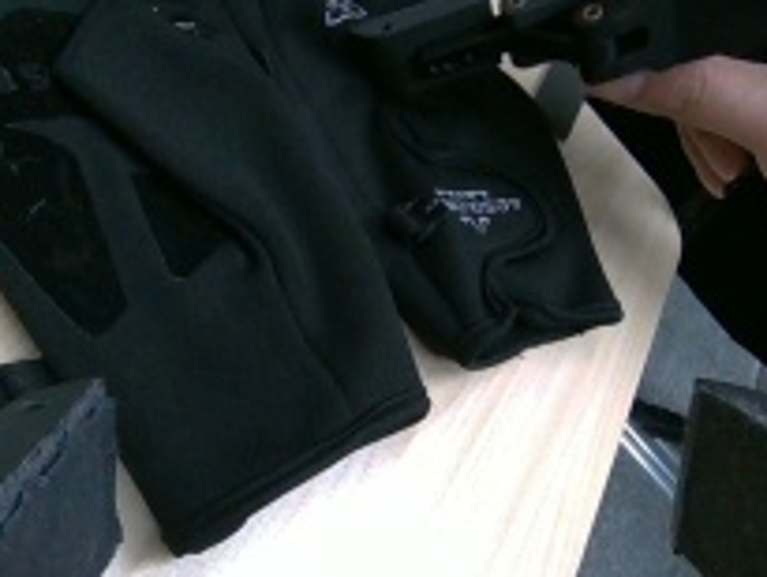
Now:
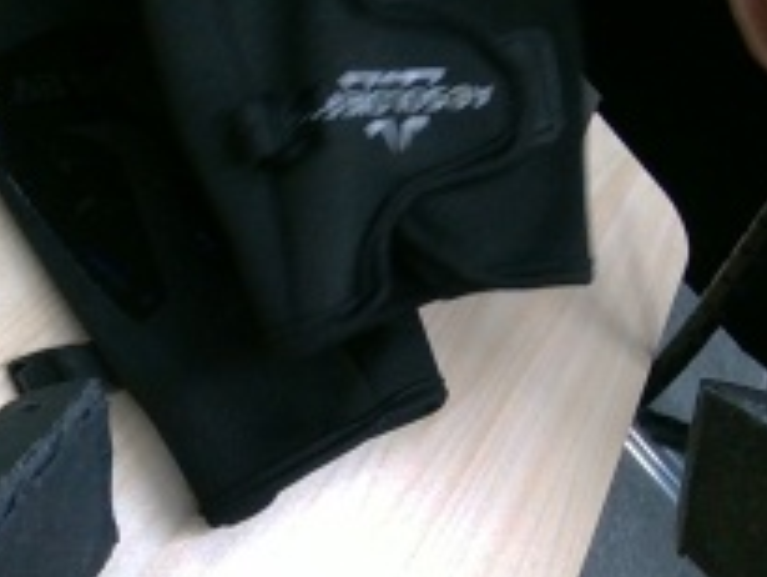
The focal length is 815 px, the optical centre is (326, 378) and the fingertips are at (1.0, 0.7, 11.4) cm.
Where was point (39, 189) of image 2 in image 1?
out of view
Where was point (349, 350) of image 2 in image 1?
[325, 363]
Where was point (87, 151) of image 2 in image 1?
[39, 150]
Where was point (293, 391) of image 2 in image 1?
[265, 407]
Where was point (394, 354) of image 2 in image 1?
[372, 365]
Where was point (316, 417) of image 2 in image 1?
[290, 434]
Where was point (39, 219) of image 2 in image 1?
out of view
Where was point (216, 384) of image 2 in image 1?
[180, 402]
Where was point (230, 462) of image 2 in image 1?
[196, 486]
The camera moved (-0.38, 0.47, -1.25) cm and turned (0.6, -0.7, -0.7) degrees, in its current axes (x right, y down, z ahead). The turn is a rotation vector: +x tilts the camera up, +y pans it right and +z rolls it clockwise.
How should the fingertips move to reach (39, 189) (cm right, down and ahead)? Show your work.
Same point in image 1: out of view, so can't triangulate
Estimated depth: about 17.5 cm
Right of the camera = (x - centre x) * depth / focal length = (39 - 326) * 17.5 / 815 = -6.2 cm
Down from the camera = (y - centre y) * depth / focal length = (189 - 378) * 17.5 / 815 = -4.1 cm
Offset = (right, down, depth) - fingertips = (-6.2, -4.1, 17.5) - (1.0, 0.7, 11.4) = (-7.2, -4.8, 6.1) cm
Between the fingers? no
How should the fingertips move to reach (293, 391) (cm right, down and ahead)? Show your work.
Same point in image 1: (265, 407)
Lens distortion: small
With the camera's turn undone = (265, 407) rotated by (-0.6, 0.7, 0.7) degrees = (275, 415)
Parallax in y = 415 - 391 = 24 px
Pixels from centre = 415 - 378 = 37 px
Depth = (focal length * move down - pixels from centre * move ahead) / parallax = (815 * 0.47 - 37 * (-1.25)) / 24 = (383.05 - (-46.25)) / 24 = 429.3 / 24 = 17.9 cm
Right of the camera = (x - centre x) * depth / focal length = (293 - 326) * 17.9 / 815 = -0.7 cm
Down from the camera = (y - centre y) * depth / focal length = (391 - 378) * 17.9 / 815 = 0.3 cm
Offset = (right, down, depth) - fingertips = (-0.7, 0.3, 17.9) - (1.0, 0.7, 11.4) = (-1.7, -0.4, 6.5) cm
Between the fingers? no
